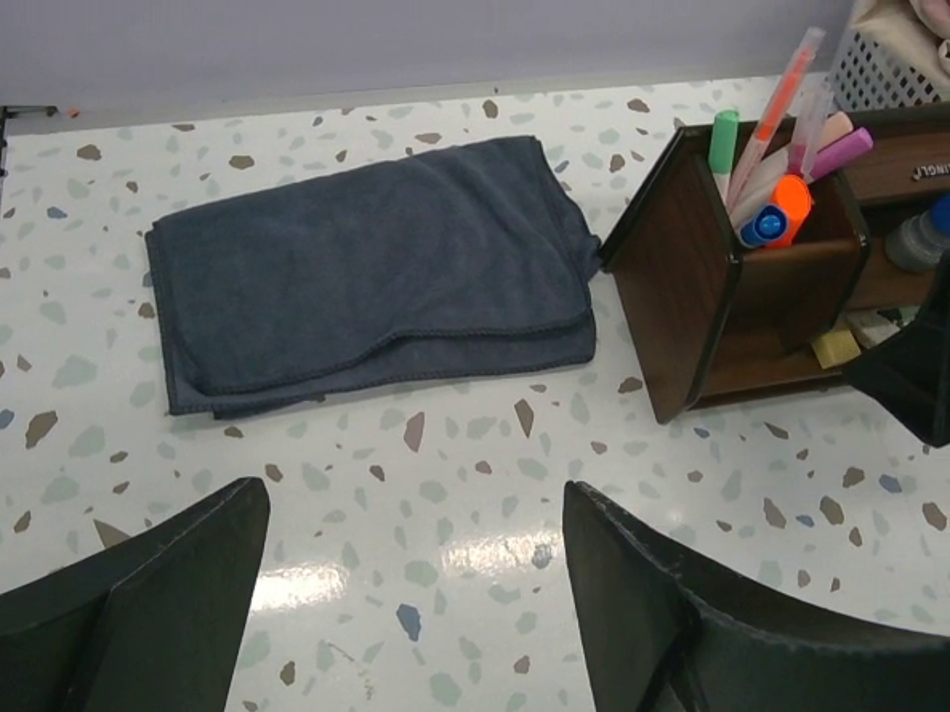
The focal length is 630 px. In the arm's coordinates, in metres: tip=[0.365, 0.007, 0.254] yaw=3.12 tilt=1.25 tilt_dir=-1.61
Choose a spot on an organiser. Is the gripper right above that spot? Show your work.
Organiser: pixel (684, 281)
Spot straight below the gripper: (412, 593)
Gap right in the image ≈ 0.153 m
Gap up in the image ≈ 0.161 m
Image right, in the arm's axes = (cos(yaw), sin(yaw)) = (cos(3.12), sin(3.12)) = (-1.000, 0.022)
Image up, in the arm's axes = (-sin(yaw), cos(yaw)) = (-0.022, -1.000)
Move = gap right × image right + gap up × image up = 0.153 × (-1.000, 0.022) + 0.161 × (-0.022, -1.000) = (-0.157, -0.158) m
New position = tip + move = (0.365, 0.007) + (-0.157, -0.158) = (0.208, -0.151) m
Distance to move = √((-0.157)² + (-0.158)²) = 0.223 m
Lined up (within 0.02 m)? 0.223 ≥ 0.02, so no
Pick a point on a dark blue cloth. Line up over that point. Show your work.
Dark blue cloth: pixel (446, 263)
Spot straight below the gripper: (412, 593)
Gap right in the image ≈ 0.019 m
Gap up in the image ≈ 0.220 m
Image right, in the arm's axes = (cos(yaw), sin(yaw)) = (cos(3.12), sin(3.12)) = (-1.000, 0.022)
Image up, in the arm's axes = (-sin(yaw), cos(yaw)) = (-0.022, -1.000)
Move = gap right × image right + gap up × image up = 0.019 × (-1.000, 0.022) + 0.220 × (-0.022, -1.000) = (-0.024, -0.220) m
New position = tip + move = (0.365, 0.007) + (-0.024, -0.220) = (0.341, -0.213) m
Distance to move = √((-0.024)² + (-0.220)²) = 0.221 m
Already lined up (within 0.02 m)? 0.221 ≥ 0.02, so no
